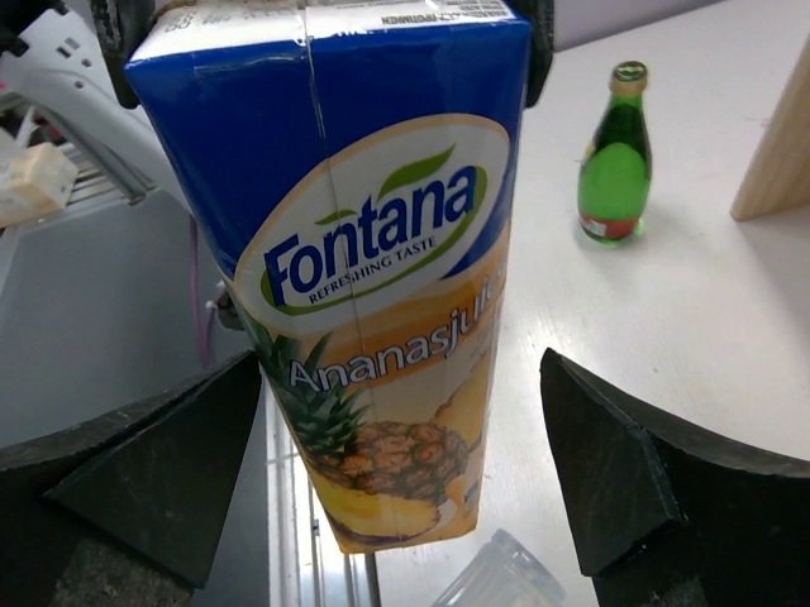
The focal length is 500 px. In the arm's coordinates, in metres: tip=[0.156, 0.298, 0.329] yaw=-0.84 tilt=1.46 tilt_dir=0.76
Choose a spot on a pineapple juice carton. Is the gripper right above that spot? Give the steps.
Pineapple juice carton: pixel (338, 135)
Spot straight below the gripper: (397, 362)
Error right in the picture ≈ 0.010 m, ignoring height (the point only appears left of the landing spot because of the viewpoint)
Error up in the picture ≈ 0.007 m
Picture right, in the arm's axes = (cos(yaw), sin(yaw)) = (cos(-0.84), sin(-0.84)) = (0.667, -0.745)
Picture up, in the arm's axes = (-sin(yaw), cos(yaw)) = (0.745, 0.667)
Move = error right × picture right + error up × picture up = 0.010 × (0.667, -0.745) + 0.007 × (0.745, 0.667) = (0.012, -0.003) m
Target = tip + move = (0.156, 0.298) + (0.012, -0.003) = (0.168, 0.295) m
Distance to move = √(0.012² + (-0.003)²) = 0.012 m
Lined up (within 0.02 m)? 0.012 < 0.02, so yes
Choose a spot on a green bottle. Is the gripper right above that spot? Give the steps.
Green bottle: pixel (616, 163)
Spot straight below the gripper: (397, 362)
Error right in the picture ≈ 0.141 m
Error up in the picture ≈ 0.286 m
Picture right, in the arm's axes = (cos(yaw), sin(yaw)) = (cos(-0.84), sin(-0.84)) = (0.667, -0.745)
Picture up, in the arm's axes = (-sin(yaw), cos(yaw)) = (0.745, 0.667)
Move = error right × picture right + error up × picture up = 0.141 × (0.667, -0.745) + 0.286 × (0.745, 0.667) = (0.307, 0.086) m
Target = tip + move = (0.156, 0.298) + (0.307, 0.086) = (0.463, 0.384) m
Distance to move = √(0.307² + 0.086²) = 0.319 m
Lined up (within 0.02 m)? 0.319 ≥ 0.02, so no
